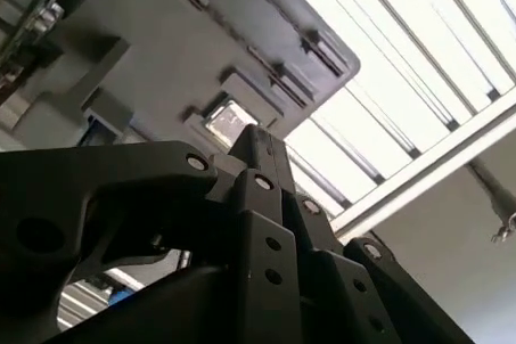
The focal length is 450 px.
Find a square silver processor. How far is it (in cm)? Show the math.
Pixel: (228, 119)
Edge pixels: (215, 137), (244, 108)
Span in the image = sqrt((244 - 215)^2 + (137 - 108)^2) = 41 px
True span ≈ 3.5 cm
Depth = focal length * true span / span in the image = 450 * 3.5 / 41 = 38.4 cm
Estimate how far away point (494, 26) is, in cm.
34.2
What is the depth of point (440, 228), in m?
0.79
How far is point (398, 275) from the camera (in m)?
0.11
